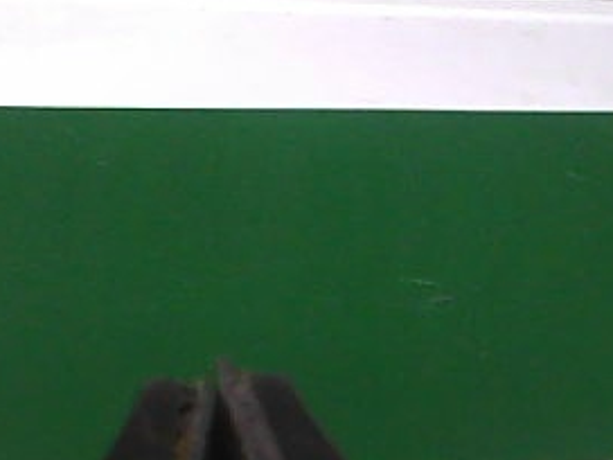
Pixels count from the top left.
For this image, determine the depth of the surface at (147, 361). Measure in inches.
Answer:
About 12.5 in.
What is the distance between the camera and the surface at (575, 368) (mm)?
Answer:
About 343 mm.
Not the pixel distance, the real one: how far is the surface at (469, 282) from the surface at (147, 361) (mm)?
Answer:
About 109 mm.
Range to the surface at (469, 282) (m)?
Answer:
About 0.361 m.
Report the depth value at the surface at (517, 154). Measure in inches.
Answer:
About 16.1 in.
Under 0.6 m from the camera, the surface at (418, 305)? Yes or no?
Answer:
Yes.
